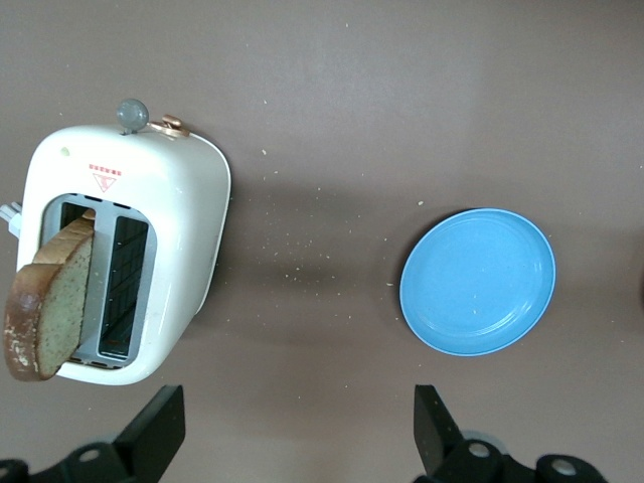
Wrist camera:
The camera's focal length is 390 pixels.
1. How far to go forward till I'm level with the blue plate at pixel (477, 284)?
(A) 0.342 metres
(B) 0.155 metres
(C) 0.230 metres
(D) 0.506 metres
A
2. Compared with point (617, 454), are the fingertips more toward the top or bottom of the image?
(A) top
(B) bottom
A
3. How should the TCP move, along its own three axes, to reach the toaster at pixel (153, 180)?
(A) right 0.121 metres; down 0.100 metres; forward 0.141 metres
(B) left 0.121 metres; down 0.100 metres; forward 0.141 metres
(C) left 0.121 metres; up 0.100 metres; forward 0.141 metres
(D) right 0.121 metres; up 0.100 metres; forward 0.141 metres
C
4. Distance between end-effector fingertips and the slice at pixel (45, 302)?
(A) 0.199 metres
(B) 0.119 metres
A
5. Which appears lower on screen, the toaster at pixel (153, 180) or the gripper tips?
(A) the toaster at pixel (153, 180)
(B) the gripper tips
B
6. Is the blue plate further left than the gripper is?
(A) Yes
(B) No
B
